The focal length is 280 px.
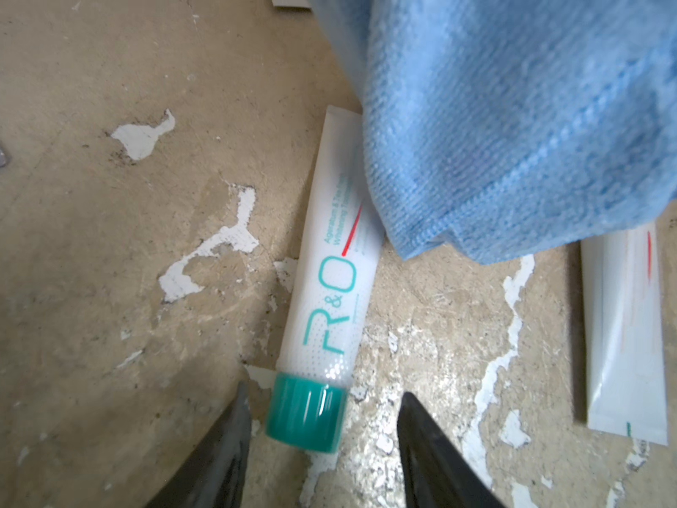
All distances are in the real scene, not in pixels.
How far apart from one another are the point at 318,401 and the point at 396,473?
5.9cm

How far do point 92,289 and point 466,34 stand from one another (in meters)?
0.154

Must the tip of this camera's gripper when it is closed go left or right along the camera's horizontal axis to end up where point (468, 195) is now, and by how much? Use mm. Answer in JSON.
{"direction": "right", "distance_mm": 44}

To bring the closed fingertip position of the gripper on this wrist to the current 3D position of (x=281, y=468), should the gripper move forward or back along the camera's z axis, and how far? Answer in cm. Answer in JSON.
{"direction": "forward", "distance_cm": 1.8}

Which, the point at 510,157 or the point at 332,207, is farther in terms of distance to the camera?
the point at 332,207

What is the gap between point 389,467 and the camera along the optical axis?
0.123 metres

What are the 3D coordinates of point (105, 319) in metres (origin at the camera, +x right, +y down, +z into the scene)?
(-0.096, 0.025, 0.114)

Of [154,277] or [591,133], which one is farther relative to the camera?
[154,277]

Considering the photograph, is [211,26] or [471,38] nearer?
[471,38]

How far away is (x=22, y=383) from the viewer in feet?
0.334

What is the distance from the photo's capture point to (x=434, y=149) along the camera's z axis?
8.7cm

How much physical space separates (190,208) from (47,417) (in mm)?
91

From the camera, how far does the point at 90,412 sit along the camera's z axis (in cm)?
10.4

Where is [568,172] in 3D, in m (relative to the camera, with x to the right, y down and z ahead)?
(0.058, -0.019, 0.074)

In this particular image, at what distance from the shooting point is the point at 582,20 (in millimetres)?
54

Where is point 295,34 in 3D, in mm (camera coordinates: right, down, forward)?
(-28, -133, 180)

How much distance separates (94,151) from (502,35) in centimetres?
16.8

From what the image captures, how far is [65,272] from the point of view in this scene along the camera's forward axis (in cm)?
11.5

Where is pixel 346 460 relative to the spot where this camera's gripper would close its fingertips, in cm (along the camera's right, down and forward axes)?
(0.7, 3.2, 2.4)

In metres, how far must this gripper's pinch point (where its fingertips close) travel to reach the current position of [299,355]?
0.019

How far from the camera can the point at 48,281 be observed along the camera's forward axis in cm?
11.2

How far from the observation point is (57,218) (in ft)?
0.393

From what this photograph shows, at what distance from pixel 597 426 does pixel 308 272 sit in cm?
16.1

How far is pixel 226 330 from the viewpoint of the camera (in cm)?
12.3

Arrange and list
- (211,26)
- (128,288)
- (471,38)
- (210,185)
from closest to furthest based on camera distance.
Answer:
(471,38) → (128,288) → (210,185) → (211,26)

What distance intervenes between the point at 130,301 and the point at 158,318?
0.045 feet

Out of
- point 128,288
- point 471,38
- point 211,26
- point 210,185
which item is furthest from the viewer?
point 211,26
